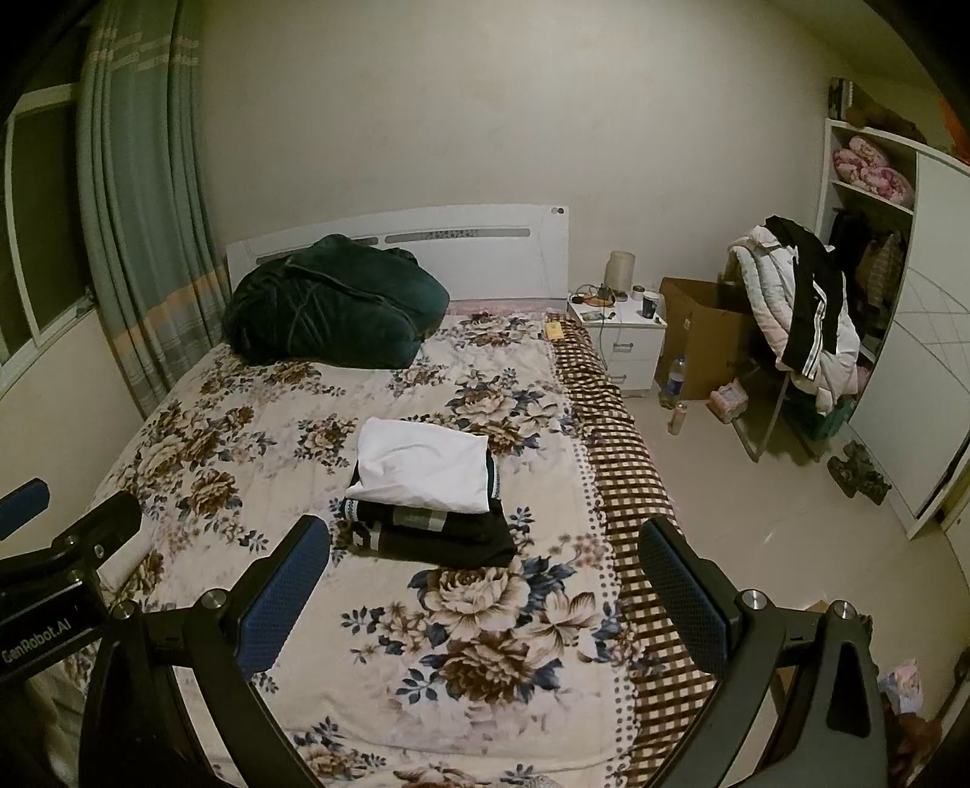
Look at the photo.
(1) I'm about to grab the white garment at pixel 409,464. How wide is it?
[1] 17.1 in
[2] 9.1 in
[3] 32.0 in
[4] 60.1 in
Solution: [2] 9.1 in
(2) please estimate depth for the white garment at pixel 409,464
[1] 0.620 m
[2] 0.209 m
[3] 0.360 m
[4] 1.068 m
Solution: [1] 0.620 m
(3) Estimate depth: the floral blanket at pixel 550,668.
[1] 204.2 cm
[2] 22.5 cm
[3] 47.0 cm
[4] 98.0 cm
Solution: [3] 47.0 cm
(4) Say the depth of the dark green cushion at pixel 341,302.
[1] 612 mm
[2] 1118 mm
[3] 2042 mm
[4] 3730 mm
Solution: [2] 1118 mm
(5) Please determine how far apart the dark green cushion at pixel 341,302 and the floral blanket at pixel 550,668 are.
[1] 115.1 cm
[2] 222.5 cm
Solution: [1] 115.1 cm
